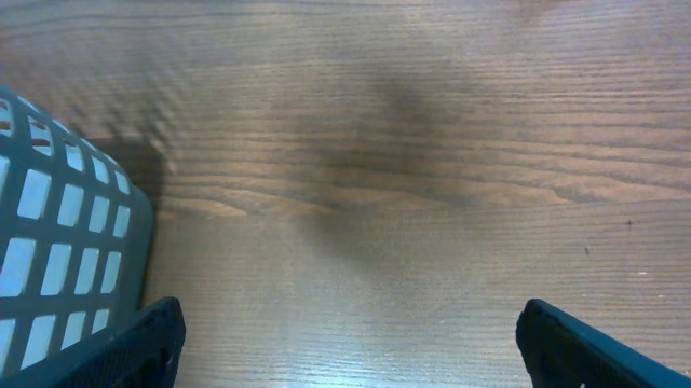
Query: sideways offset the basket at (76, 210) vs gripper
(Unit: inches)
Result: left by 5.9
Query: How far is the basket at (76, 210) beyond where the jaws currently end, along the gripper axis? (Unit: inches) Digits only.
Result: 3.8
